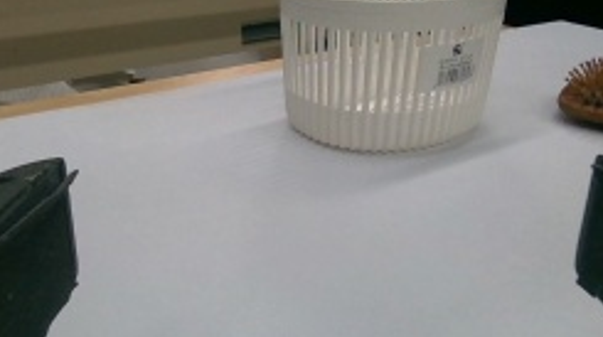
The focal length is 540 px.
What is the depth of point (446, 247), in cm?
26.2
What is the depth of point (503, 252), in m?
0.257
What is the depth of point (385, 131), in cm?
34.5
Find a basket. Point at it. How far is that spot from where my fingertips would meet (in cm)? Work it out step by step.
Where the fingertips would meet: at (312, 180), depth ~ 11.4 cm
Basket: at (387, 30), depth ~ 31.1 cm
Ahead = object depth - fingertip depth = 31.1 - 11.4 = 19.7 cm
Right of the fingertips ~ 6.1 cm
Down from the fingertips ~ -7.4 cm
Total distance = sqrt(ahead**2 + right**2 + down**2) = sqrt(19.7**2 + 6.1**2 + (-7.4)**2) = 21.9 cm
